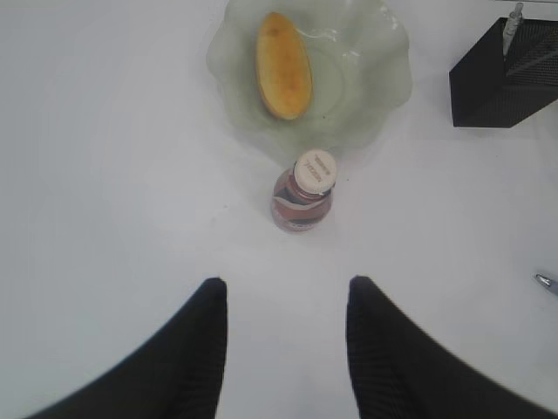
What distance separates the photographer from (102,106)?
19.21 inches

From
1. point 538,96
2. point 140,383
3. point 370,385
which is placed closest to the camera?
point 140,383

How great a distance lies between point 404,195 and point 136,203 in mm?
298

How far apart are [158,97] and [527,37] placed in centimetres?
39.6

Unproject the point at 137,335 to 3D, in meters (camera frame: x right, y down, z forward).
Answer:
(-0.145, 0.143, 0.440)

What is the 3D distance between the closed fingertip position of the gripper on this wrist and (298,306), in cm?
34.5

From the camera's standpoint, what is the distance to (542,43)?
442 millimetres

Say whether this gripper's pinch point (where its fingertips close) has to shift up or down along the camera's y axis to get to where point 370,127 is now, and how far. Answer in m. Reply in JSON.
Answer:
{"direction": "up", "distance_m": 0.104}

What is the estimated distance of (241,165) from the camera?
1.585 feet

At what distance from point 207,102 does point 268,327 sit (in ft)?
0.852

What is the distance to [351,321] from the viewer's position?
4.43 inches

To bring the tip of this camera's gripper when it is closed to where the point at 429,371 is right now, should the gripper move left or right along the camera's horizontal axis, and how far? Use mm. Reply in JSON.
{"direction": "right", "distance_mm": 23}

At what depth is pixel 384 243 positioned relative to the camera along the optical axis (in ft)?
1.556

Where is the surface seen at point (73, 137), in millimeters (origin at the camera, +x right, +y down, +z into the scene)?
(-228, -64, 479)

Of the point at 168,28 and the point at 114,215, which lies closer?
the point at 114,215

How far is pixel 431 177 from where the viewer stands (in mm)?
494

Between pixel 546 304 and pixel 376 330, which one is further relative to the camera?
pixel 546 304

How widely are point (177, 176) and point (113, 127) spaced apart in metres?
0.092

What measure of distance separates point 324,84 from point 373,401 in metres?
0.451

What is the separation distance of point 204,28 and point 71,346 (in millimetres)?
380

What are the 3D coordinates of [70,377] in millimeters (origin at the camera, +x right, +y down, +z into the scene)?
(-207, 181, 429)

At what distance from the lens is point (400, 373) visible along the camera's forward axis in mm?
74

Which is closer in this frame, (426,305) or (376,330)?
(376,330)

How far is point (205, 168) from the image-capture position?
48.0 centimetres

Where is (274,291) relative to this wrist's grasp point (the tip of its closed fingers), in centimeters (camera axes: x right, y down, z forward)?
(-0.8, 7.0, 33.6)

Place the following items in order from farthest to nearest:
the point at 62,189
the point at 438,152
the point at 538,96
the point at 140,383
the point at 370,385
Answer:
the point at 438,152
the point at 62,189
the point at 538,96
the point at 370,385
the point at 140,383

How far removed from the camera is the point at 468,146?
19.90 inches
